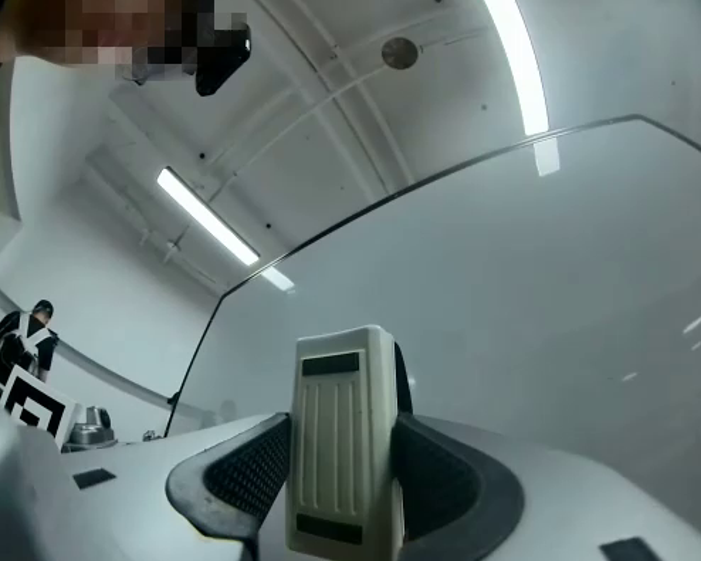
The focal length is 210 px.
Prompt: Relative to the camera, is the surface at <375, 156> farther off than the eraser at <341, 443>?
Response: Yes.

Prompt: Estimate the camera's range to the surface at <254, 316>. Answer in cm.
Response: Around 50.1 cm.

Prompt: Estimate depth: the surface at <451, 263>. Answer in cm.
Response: Around 27.6 cm.

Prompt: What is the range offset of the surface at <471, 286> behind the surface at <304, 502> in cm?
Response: Around 17.3 cm.

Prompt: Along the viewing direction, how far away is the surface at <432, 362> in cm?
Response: Around 20.5 cm.

